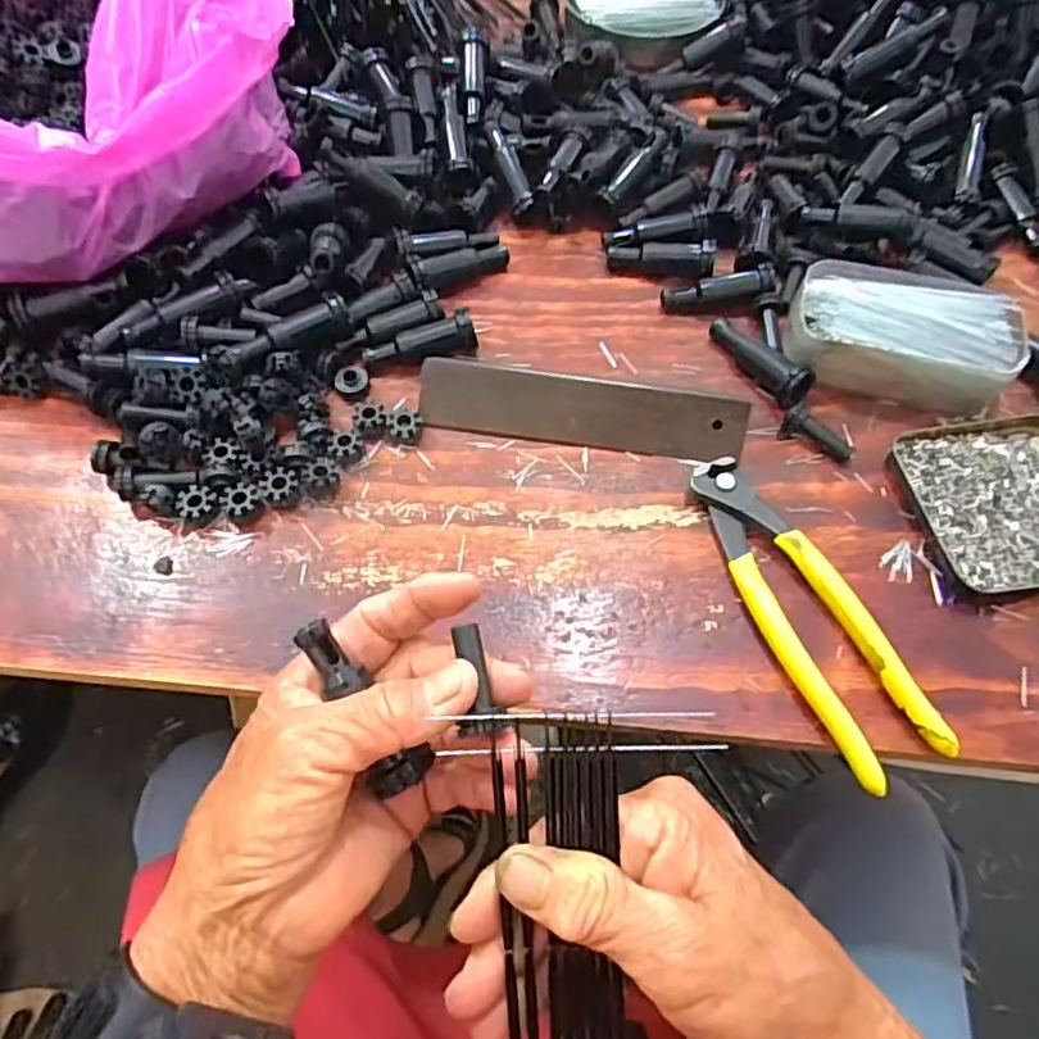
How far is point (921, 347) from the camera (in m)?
0.39
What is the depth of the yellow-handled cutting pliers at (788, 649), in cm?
34.1
